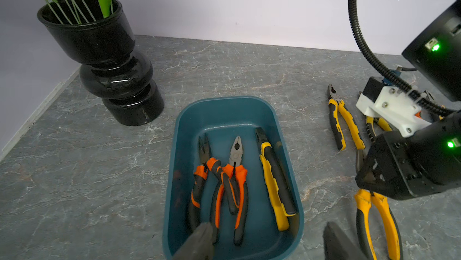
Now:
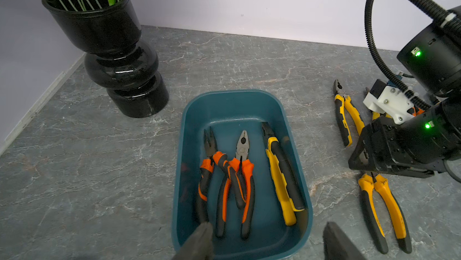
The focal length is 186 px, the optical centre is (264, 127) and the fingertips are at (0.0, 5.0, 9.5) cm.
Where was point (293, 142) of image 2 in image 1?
[285, 146]
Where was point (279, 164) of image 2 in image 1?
[271, 169]
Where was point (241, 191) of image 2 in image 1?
[234, 197]
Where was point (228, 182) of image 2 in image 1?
[221, 188]
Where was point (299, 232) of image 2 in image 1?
[292, 238]
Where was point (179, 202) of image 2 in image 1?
[171, 209]
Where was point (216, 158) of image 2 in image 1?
[210, 165]
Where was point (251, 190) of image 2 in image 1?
[244, 196]
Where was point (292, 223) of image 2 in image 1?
[284, 228]
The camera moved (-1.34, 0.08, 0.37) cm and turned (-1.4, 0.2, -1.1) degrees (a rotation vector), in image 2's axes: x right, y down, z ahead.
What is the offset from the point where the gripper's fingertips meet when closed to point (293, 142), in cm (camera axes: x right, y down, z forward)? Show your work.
Match in image 1: (285, 146)
Lens distortion: small
Without the rotation = (285, 146) rotated by (1.4, -0.2, 1.1) degrees = (284, 142)
Disparity in x = 284 − 293 = -9 px, too small to triangulate
Estimated depth ≈ 28.3 cm
Right of the camera ≈ 4.4 cm
Down from the camera ≈ 2.1 cm
From the fingertips = (right, down, depth) − fingertips = (4.4, 2.1, 28.3) − (0.0, 5.0, 9.5) = (4.4, -2.9, 18.8) cm
Is that point where the fingertips would close? no
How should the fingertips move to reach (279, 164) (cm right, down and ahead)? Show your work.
Match in image 1: (271, 169)
Lens distortion: small
Without the rotation = (271, 169) rotated by (1.4, -0.2, 1.1) degrees = (270, 164)
Disparity in x = 270 − 279 = -9 px, too small to triangulate
Estimated depth ≈ 27.8 cm
Right of the camera ≈ 2.3 cm
Down from the camera ≈ 5.2 cm
From the fingertips = (right, down, depth) − fingertips = (2.3, 5.2, 27.8) − (0.0, 5.0, 9.5) = (2.3, 0.2, 18.3) cm
Is that point where the fingertips would close? no
